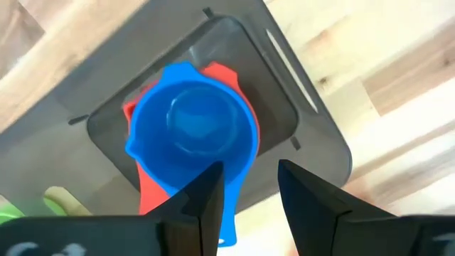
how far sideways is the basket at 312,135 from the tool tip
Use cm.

6 cm to the right.

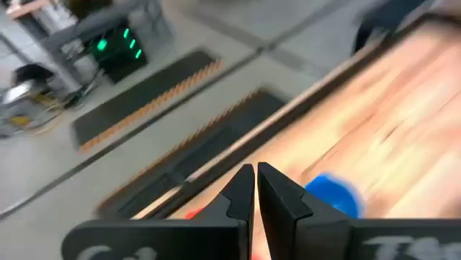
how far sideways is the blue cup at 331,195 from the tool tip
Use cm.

14 cm to the right.

